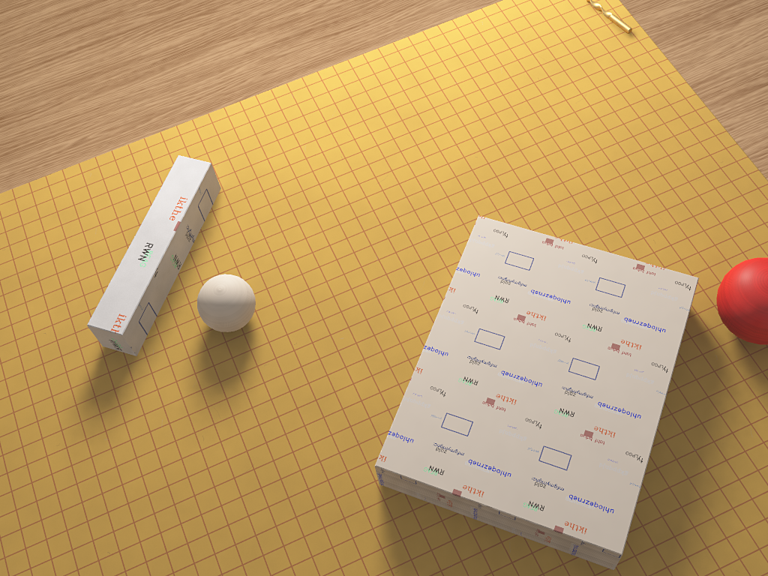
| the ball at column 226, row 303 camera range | 86.2 cm |
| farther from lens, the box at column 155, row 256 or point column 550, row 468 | the box at column 155, row 256 |
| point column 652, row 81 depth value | 101.6 cm |
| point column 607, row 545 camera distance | 73.1 cm |
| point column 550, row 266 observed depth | 85.6 cm |
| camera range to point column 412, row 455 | 77.8 cm |
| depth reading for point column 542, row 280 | 85.0 cm |
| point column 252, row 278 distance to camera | 93.2 cm |
